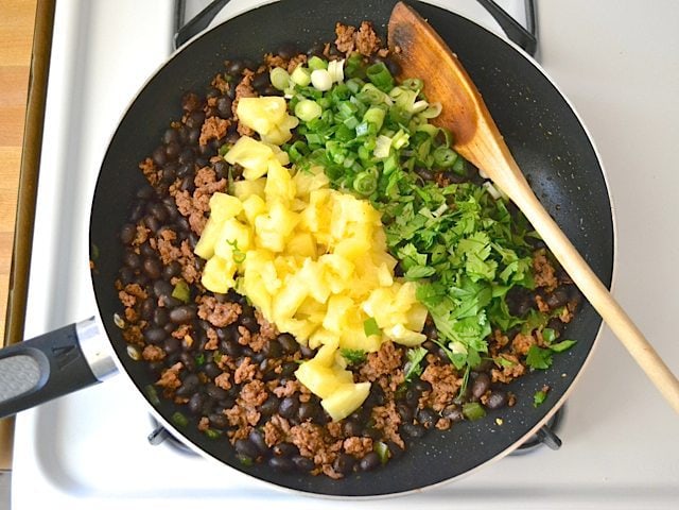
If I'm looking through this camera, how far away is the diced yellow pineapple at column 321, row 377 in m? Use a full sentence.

The distance between the lens and the diced yellow pineapple at column 321, row 377 is 0.694 m.

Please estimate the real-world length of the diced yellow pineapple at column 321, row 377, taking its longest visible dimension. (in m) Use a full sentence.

The real-world length of the diced yellow pineapple at column 321, row 377 comes to approximately 0.033 m.

